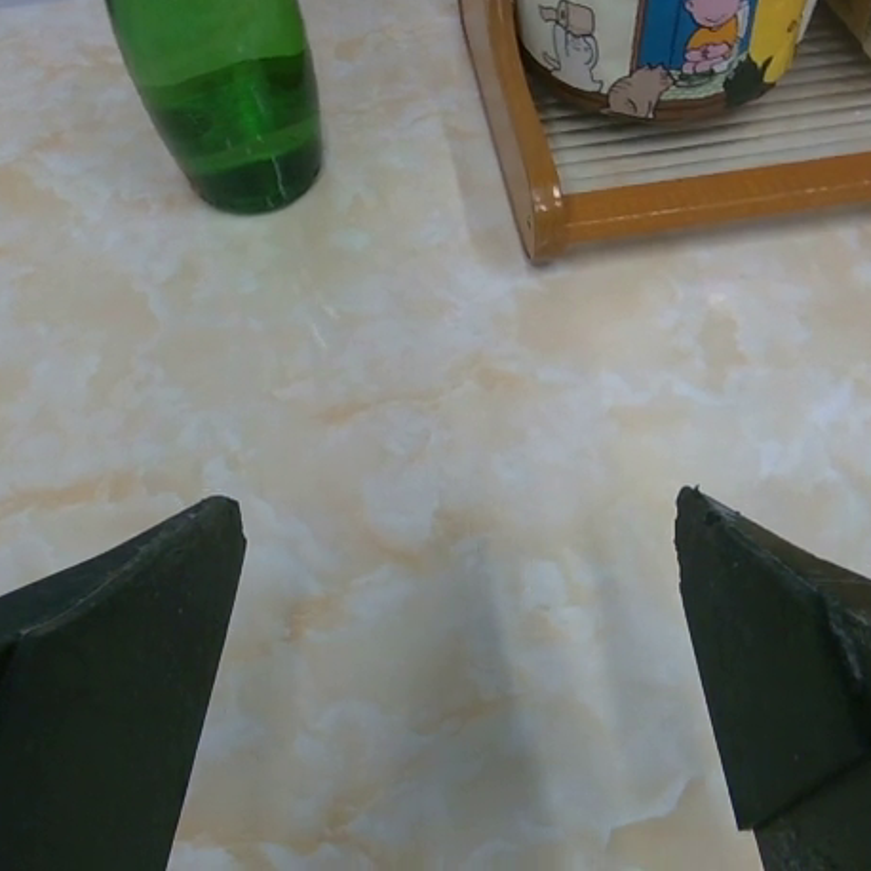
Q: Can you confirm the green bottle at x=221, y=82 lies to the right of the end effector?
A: No.
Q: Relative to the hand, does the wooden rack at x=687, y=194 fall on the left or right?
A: Right.
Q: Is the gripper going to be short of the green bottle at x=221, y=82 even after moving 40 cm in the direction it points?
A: No.
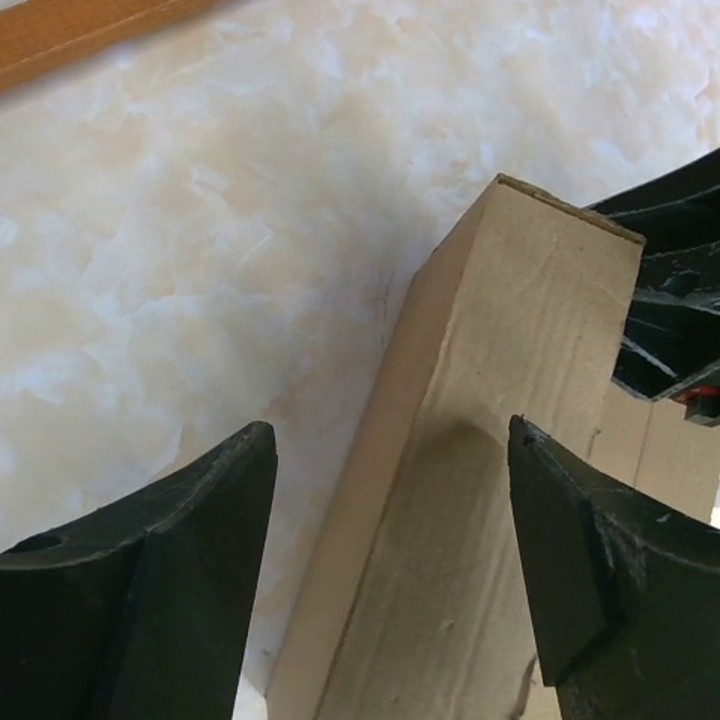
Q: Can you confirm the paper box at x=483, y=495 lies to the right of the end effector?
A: Yes.
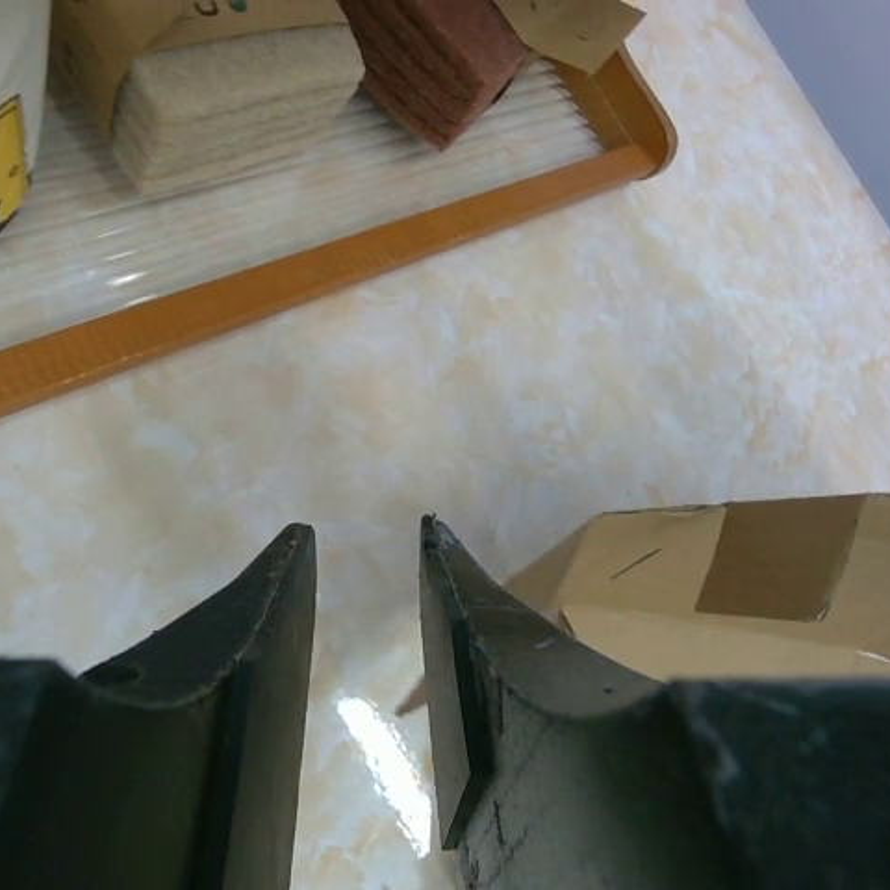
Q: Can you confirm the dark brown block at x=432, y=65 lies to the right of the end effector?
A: Yes.
